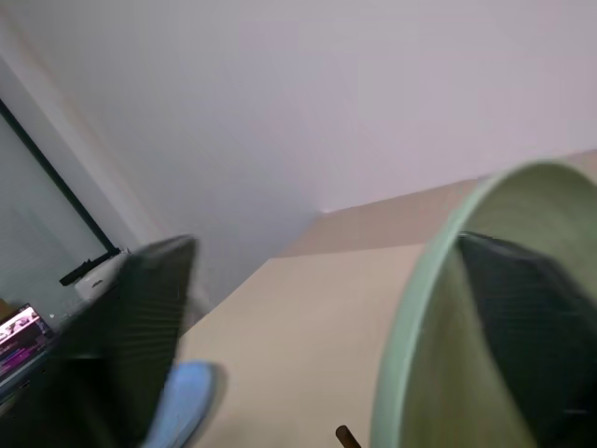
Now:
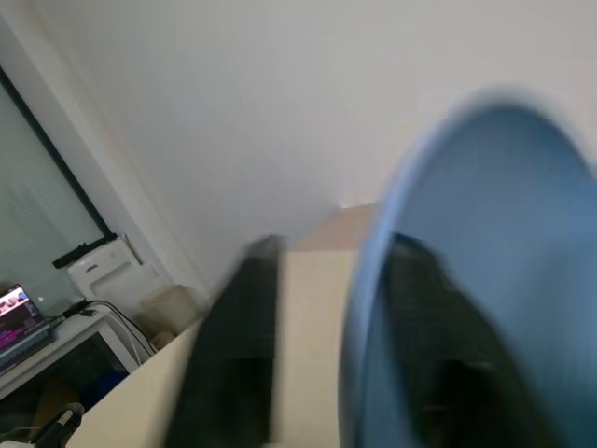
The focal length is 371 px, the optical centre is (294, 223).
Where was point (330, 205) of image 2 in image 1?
[313, 211]
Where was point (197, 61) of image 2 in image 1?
[180, 84]
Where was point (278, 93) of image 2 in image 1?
[256, 111]
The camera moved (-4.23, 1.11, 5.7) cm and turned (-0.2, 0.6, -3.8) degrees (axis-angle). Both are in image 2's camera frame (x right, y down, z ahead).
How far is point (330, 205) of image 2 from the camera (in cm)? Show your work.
In image 1: (313, 211)
Lens distortion: small
Without the rotation = (313, 211) rotated by (0.2, -0.6, 3.8) degrees = (310, 211)
Disparity in x = 310 - 330 = -20 px
Pixels from centre = 310 - 294 = 16 px
Depth = (focal length * move right - pixels from centre * move ahead) / disparity = (371 * (-4.23) - 16 * 5.7) / (-20) = (-1569.33 - 91.2) / (-20) = -1660.53 / (-20) = 83.0 cm
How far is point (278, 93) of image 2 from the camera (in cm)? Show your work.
In image 1: (256, 111)
Lens distortion: small
Without the rotation = (256, 111) rotated by (0.2, -0.6, 3.8) degrees = (260, 107)
Disparity in x = 260 - 278 = -18 px
Pixels from centre = 260 - 294 = -34 px
Depth = (focal length * move right - pixels from centre * move ahead) / disparity = (371 * (-4.23) - (-34) * 5.7) / (-18) = (-1569.33 - (-193.8)) / (-18) = -1375.53 / (-18) = 76.4 cm
